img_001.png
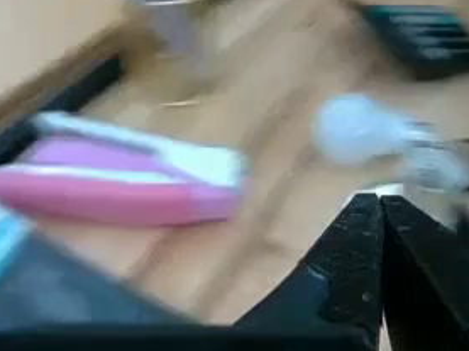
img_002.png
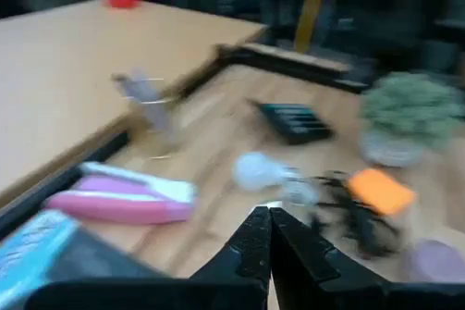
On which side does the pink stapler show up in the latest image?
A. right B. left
B. left
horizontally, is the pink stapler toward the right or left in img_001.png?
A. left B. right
A. left
